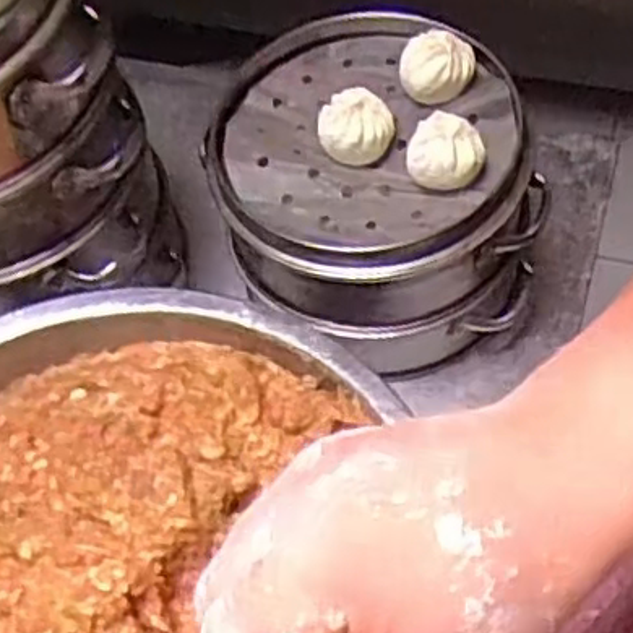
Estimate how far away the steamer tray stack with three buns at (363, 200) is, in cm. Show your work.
Endpoints: (383, 12), (383, 377)
Real size ~ 23.4 cm
Apparent size = 377 - 12 = 365 px
Focal length ~ 990 px
Depth = focal length * real size / apparent size = 990 * 23.4 / 365 = 63.5 cm
